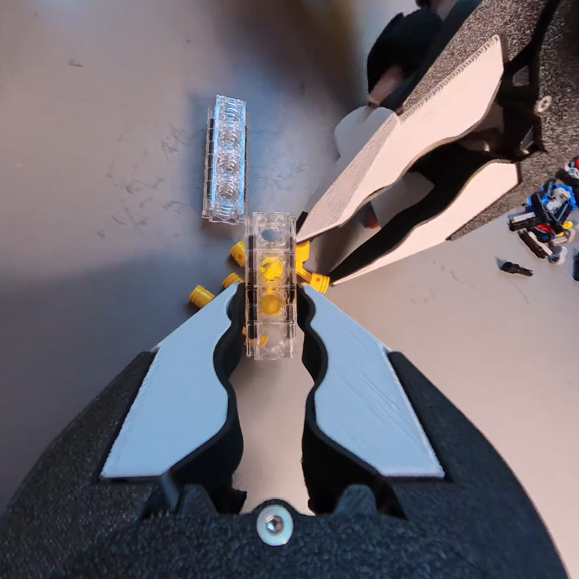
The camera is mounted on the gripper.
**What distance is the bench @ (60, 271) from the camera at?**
5.8 inches

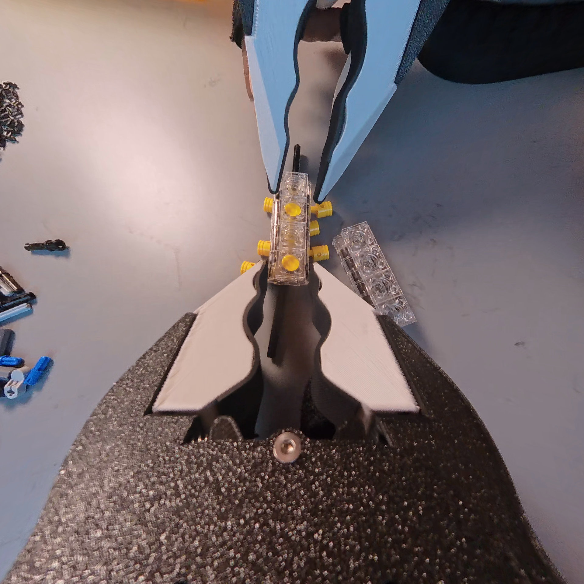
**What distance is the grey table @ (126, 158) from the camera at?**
7.3 inches

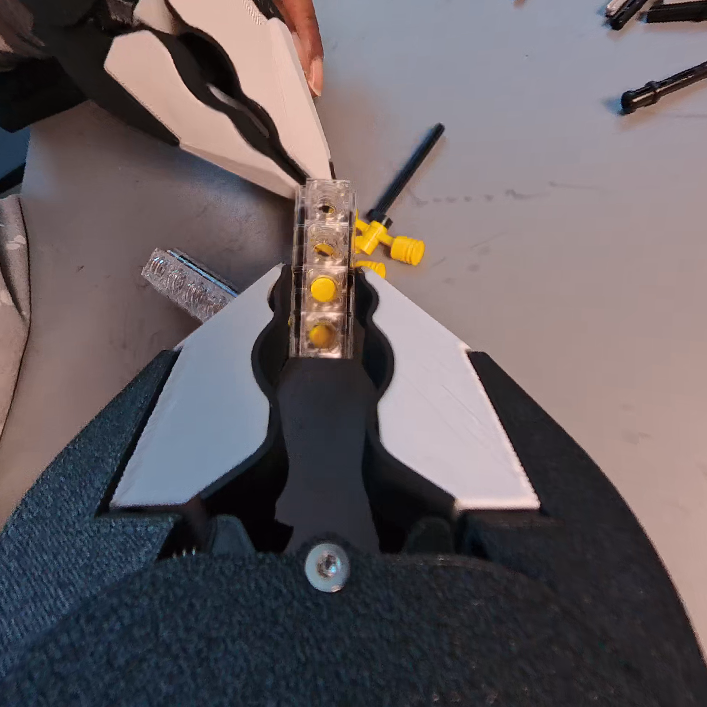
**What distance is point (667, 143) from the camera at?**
5.1 inches

